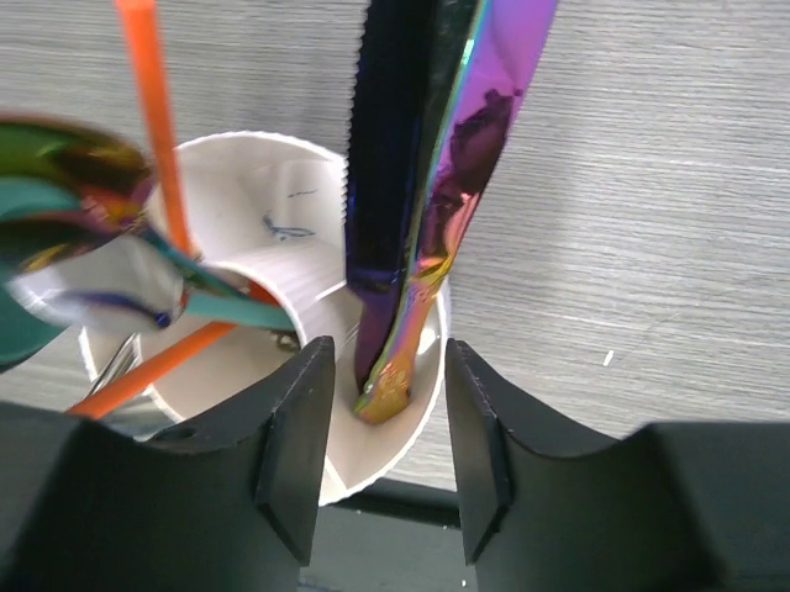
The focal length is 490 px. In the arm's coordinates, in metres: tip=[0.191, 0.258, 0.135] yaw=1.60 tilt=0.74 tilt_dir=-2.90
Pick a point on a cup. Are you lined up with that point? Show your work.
Cup: at (286, 268)
Going straight down, the gripper lands at: (433, 296)
Error right in the image: about -0.042 m
Error up in the image: about 0.023 m
Image right, in the arm's axes = (cos(yaw), sin(yaw)) = (cos(1.60), sin(1.60)) = (-0.029, 1.000)
Image up, in the arm's axes = (-sin(yaw), cos(yaw)) = (-1.000, -0.029)
Move = error right * image right + error up * image up = -0.042 * (-0.029, 1.000) + 0.023 * (-1.000, -0.029) = (-0.022, -0.043) m
Goal = tip + move = (0.191, 0.258) + (-0.022, -0.043) = (0.169, 0.215) m
Distance to move = sqrt((-0.022)^2 + (-0.043)^2) = 0.048 m
Lined up (within 0.02 m)? 0.048 >= 0.02, so no
